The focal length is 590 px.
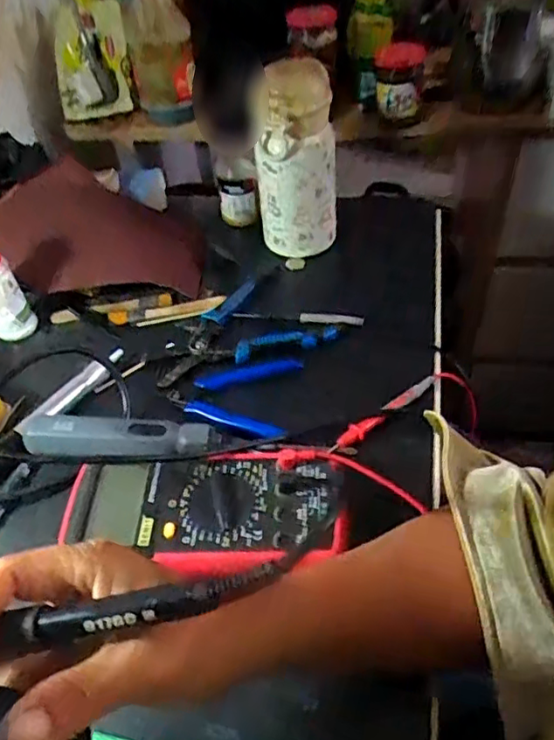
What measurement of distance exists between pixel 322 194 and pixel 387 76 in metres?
0.366

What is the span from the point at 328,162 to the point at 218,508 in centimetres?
35.8

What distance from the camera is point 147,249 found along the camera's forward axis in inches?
27.53

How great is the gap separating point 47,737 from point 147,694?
3.7 cm

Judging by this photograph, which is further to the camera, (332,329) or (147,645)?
(332,329)

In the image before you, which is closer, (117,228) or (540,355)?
(117,228)

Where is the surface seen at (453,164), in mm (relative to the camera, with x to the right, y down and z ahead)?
(623, -725, 2088)

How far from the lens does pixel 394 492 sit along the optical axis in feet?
1.321

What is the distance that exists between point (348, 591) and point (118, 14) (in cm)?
87.5

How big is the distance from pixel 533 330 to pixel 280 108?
803 millimetres

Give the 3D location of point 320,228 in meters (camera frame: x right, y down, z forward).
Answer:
(0.045, -0.147, 0.617)

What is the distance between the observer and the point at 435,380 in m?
0.496

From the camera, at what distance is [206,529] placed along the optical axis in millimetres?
384

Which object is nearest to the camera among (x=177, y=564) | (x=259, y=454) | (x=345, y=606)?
(x=345, y=606)

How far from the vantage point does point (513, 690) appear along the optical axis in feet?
1.023

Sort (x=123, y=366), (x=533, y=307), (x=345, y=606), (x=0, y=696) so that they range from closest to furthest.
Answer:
(x=0, y=696), (x=345, y=606), (x=123, y=366), (x=533, y=307)

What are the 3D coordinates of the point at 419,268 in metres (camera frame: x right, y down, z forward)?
(0.168, -0.119, 0.698)

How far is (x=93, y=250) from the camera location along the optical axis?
2.288 ft

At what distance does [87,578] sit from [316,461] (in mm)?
198

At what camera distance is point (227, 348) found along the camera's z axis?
21.01 inches

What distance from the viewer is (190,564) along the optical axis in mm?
369

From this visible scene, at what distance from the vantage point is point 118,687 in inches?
8.44

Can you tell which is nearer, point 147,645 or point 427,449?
point 147,645
